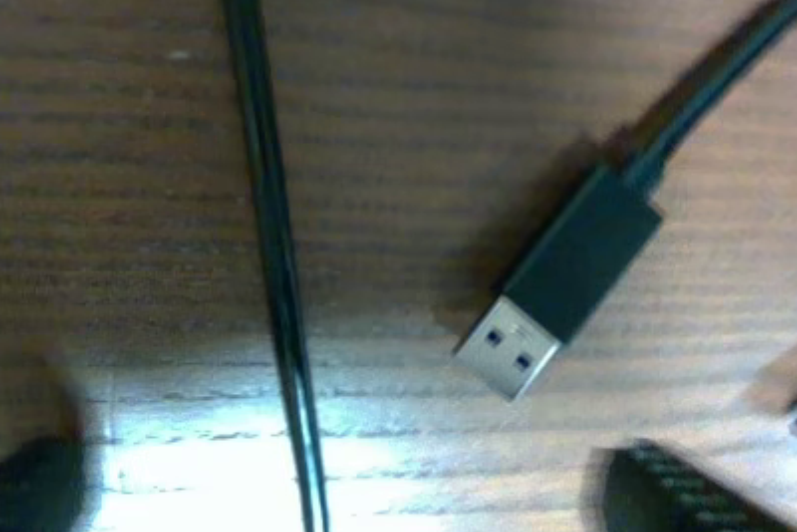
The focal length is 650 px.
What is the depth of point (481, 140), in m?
0.10
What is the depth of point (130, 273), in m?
0.09
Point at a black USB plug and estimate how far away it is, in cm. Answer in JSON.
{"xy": [604, 226], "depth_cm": 10.3}
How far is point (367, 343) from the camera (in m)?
0.11
